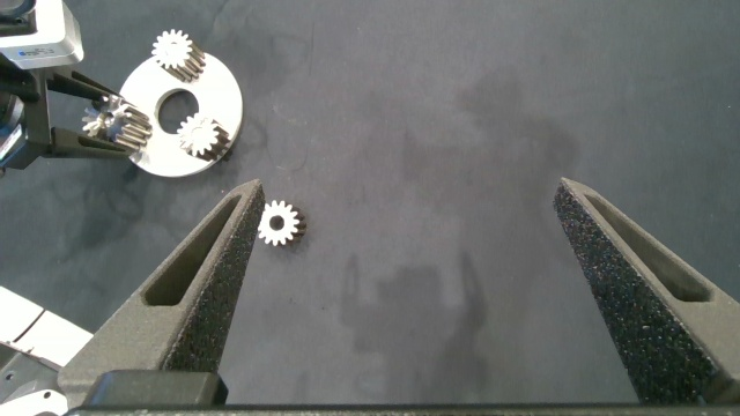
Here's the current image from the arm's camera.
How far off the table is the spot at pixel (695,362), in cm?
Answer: 28.3
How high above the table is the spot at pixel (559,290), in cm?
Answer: 0.0
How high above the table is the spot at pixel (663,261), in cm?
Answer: 26.5
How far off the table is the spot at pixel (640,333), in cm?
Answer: 26.8
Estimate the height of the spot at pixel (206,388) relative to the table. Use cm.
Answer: 29.8
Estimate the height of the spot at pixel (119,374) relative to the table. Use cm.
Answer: 29.9
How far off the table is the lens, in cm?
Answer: 36.0
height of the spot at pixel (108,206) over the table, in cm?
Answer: 0.0
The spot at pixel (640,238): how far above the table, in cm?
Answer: 26.0
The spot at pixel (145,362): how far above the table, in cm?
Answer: 29.6
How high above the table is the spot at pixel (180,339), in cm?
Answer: 29.1
